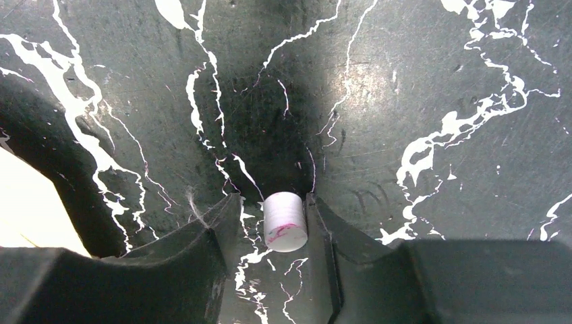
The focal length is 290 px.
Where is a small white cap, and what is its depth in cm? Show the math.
Position in the image: (284, 221)
Edge pixels: (282, 191), (287, 251)
Size in the image = sqrt((287 - 282)^2 + (251 - 191)^2) = 60 px
Actual size ≈ 2.9 cm
Depth = focal length * actual size / size in the image = 290 * 2.9 / 60 = 14.0 cm
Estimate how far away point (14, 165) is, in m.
0.116
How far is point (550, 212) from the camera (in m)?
0.161
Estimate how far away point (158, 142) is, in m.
0.133
